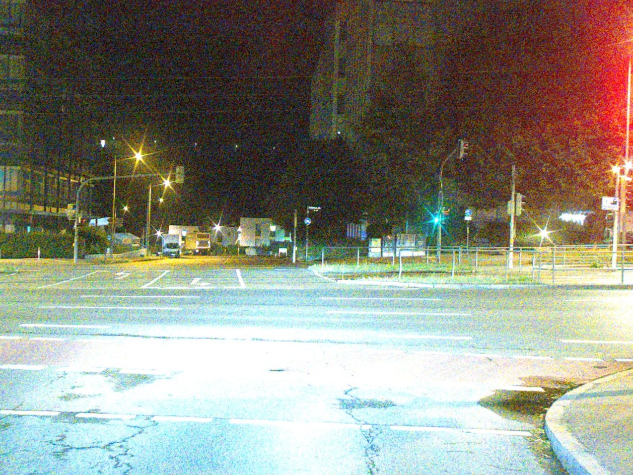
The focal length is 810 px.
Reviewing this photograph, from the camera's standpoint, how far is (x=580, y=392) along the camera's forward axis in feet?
28.3

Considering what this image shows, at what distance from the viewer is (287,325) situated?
47.7 ft

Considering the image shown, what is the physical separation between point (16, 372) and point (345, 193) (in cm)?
4979

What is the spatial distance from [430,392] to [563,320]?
8.55m

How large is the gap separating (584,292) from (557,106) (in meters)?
33.3

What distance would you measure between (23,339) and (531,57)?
157 ft

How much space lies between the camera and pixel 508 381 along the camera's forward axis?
9.41 metres

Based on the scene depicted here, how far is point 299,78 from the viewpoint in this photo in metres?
27.4

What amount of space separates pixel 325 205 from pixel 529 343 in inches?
1790

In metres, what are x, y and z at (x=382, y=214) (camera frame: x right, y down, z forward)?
(4.23, -1.39, 52.05)

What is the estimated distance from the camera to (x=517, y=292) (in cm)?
2172

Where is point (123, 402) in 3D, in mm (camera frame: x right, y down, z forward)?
(-1784, 1451, 7454)

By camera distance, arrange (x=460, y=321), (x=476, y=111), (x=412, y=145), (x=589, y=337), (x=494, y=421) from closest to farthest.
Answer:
(x=494, y=421)
(x=589, y=337)
(x=460, y=321)
(x=476, y=111)
(x=412, y=145)

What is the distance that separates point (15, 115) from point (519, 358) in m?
53.8

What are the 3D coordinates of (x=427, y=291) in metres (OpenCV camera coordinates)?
(3.02, 1.40, 22.23)

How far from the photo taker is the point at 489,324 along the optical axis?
604 inches

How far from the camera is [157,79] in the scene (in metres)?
27.6

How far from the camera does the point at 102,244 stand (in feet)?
222

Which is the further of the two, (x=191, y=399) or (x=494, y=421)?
(x=191, y=399)

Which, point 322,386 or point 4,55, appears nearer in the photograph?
point 322,386

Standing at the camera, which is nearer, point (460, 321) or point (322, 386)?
point (322, 386)

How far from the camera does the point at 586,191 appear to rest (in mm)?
51762

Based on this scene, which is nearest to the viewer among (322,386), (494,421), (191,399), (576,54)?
(494,421)
